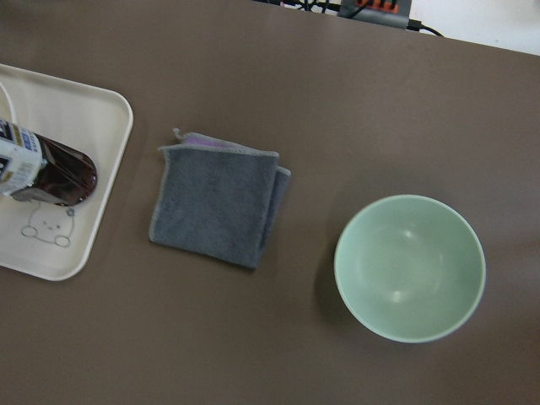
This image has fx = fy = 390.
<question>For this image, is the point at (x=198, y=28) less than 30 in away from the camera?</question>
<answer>Yes.</answer>
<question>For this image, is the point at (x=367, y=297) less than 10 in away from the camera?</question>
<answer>No.</answer>
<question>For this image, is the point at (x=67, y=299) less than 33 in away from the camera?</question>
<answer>Yes.</answer>
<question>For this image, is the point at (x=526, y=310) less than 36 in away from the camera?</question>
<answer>Yes.</answer>
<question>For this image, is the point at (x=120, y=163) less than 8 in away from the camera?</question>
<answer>No.</answer>
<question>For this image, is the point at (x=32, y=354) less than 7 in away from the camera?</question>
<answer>No.</answer>
